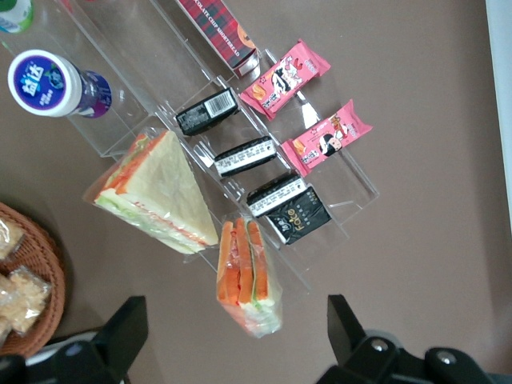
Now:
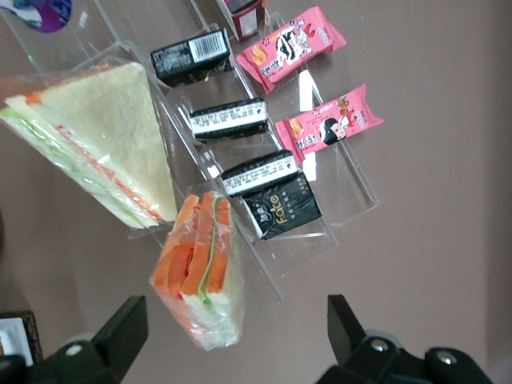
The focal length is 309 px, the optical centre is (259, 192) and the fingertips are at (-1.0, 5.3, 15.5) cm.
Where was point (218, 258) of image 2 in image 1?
[260, 273]
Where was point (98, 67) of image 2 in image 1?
[144, 144]
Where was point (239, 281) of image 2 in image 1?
[277, 287]
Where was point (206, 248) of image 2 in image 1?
[249, 266]
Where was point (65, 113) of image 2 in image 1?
[140, 194]
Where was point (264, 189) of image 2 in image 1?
[281, 206]
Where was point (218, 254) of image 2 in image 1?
[259, 269]
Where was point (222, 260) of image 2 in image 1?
[263, 274]
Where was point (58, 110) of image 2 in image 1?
[136, 193]
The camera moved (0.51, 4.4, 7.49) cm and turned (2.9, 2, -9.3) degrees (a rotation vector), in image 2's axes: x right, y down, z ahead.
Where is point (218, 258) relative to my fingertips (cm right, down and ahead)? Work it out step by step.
Same point in image 1: (260, 273)
Lens distortion: small
Without the rotation = (260, 273) rotated by (-2.9, -2, 9.3) degrees = (235, 288)
Parallax in y = 288 - 258 = 30 px
Pixels from centre = 288 - 192 = 96 px
Depth = (focal length * move down - pixels from centre * move ahead) / parallax = (309 * 4.4 - 96 * 7.49) / 30 = (1359.6 - 719.04) / 30 = 640.56 / 30 = 21.4 cm
Right of the camera = (x - centre x) * depth / focal length = (218 - 259) * 21.4 / 309 = -2.8 cm
Down from the camera = (y - centre y) * depth / focal length = (258 - 192) * 21.4 / 309 = 4.6 cm
Offset = (right, down, depth) - fingertips = (-2.8, 4.6, 21.4) - (-1.0, 5.3, 15.5) = (-1.8, -0.7, 5.9) cm
Between the fingers? no
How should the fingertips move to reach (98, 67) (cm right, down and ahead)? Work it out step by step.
Same point in image 1: (144, 144)
Lens distortion: small
Without the rotation = (144, 144) rotated by (-2.9, -2, 9.3) degrees = (141, 140)
Parallax in y = 140 - 67 = 73 px
Pixels from centre = 140 - 192 = -52 px
Depth = (focal length * move down - pixels from centre * move ahead) / parallax = (309 * 4.4 - (-52) * 7.49) / 73 = (1359.6 - (-389.48)) / 73 = 1749.08 / 73 = 24.0 cm
Right of the camera ~ -12.7 cm
Down from the camera ~ -9.8 cm
Offset = (right, down, depth) - fingertips = (-12.7, -9.8, 24.0) - (-1.0, 5.3, 15.5) = (-11.7, -15.1, 8.5) cm
Between the fingers? no
